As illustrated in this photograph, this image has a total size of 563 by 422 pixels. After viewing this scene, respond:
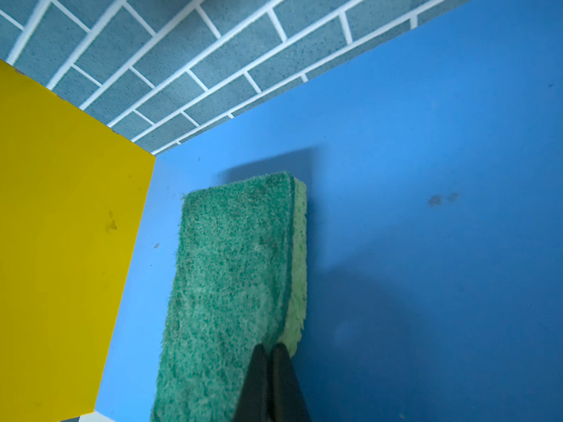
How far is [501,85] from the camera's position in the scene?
0.349 ft

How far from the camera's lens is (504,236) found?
8.8 cm

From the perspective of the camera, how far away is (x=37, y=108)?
6.23 inches

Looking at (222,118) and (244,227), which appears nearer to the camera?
(244,227)

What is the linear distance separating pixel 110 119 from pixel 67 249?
12.22 inches

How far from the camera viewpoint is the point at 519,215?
8.8cm

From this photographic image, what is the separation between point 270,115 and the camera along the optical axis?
0.565 feet

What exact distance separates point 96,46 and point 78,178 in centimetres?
20.8

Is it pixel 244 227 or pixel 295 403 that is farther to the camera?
pixel 244 227

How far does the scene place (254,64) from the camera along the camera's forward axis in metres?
0.308

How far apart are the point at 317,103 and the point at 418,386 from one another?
0.462 feet

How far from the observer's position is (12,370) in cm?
12.5

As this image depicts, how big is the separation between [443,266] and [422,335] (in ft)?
0.083

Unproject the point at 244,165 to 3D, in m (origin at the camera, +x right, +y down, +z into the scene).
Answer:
(-0.026, -0.029, 0.167)

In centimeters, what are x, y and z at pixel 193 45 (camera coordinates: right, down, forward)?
(-10.6, -18.4, 28.4)

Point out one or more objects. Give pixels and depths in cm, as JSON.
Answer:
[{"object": "dark green sponge", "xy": [231, 285], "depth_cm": 10.5}, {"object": "yellow side panel", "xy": [16, 237], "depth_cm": 13.6}]

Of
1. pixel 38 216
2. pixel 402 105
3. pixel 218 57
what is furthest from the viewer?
pixel 218 57

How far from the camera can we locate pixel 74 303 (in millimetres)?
156
